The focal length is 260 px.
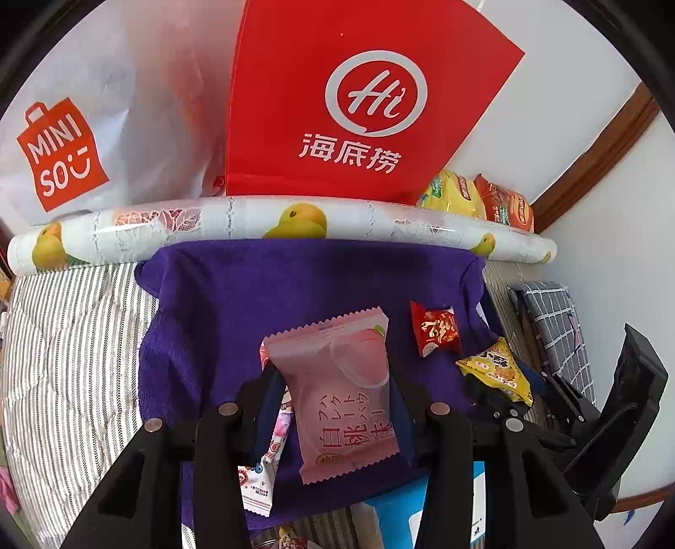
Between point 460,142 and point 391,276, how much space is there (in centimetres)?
16.3

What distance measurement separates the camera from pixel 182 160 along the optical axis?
179mm

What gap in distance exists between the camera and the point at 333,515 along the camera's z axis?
0.15 metres

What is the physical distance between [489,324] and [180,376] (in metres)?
0.32

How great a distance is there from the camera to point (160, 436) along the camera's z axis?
0.187 feet

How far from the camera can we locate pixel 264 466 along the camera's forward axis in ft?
0.42

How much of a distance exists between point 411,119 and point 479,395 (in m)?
0.23

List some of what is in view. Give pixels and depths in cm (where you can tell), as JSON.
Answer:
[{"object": "fruit-print roll", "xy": [295, 220], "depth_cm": 20.1}, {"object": "pink peach snack packet", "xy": [342, 393], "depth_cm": 10.7}, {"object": "small red snack", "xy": [435, 332], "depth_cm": 22.9}, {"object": "white Miniso bag", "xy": [85, 127]}, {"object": "purple cloth", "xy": [262, 304], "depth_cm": 21.3}, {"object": "red paper bag", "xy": [359, 106], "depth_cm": 16.7}]

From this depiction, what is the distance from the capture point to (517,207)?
1.326 feet

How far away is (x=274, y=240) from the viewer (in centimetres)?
20.8

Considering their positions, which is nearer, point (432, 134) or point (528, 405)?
point (528, 405)

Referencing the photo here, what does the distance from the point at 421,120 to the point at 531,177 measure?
44.4 cm

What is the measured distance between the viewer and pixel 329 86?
14.8 centimetres

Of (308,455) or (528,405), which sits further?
(528,405)

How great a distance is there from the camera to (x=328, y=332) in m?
0.11

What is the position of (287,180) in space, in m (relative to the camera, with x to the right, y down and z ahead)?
(-0.044, -0.110, 0.231)

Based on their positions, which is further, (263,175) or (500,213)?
(500,213)

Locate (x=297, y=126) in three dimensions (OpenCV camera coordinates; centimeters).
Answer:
(-2.9, -13.7, 17.9)
